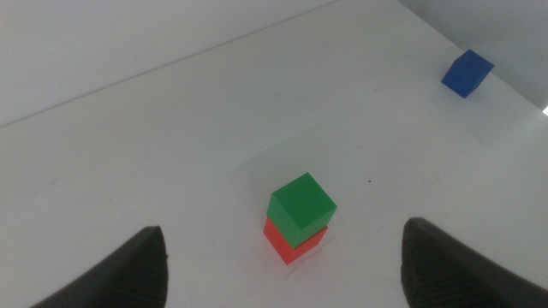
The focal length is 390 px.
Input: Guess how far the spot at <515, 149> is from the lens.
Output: Approx. 24.3 inches.
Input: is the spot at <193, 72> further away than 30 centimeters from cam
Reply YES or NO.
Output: YES.
